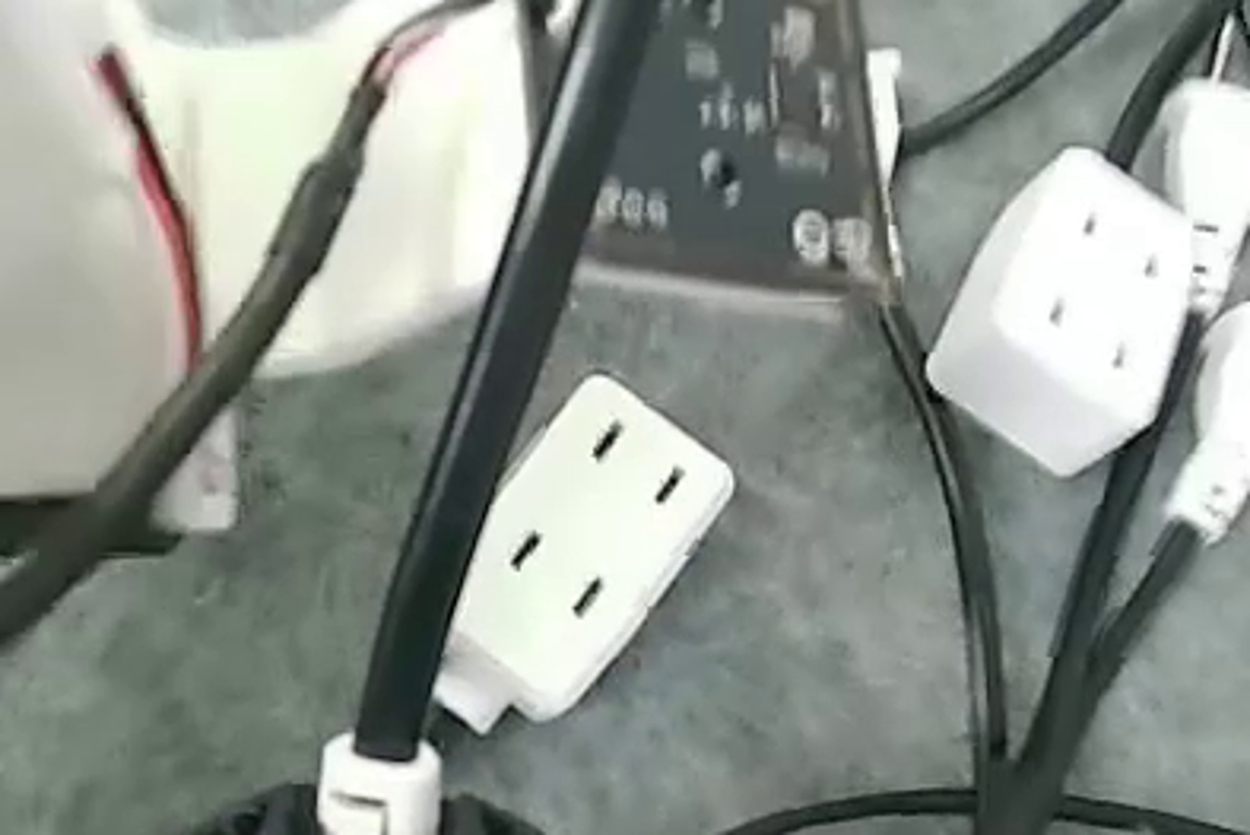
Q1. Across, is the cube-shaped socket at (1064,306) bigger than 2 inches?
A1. No.

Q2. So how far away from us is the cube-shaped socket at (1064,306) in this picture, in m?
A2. 0.226

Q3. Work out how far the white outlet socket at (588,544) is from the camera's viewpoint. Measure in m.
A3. 0.219

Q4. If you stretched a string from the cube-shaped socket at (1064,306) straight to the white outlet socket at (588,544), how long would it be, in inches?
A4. 3.3

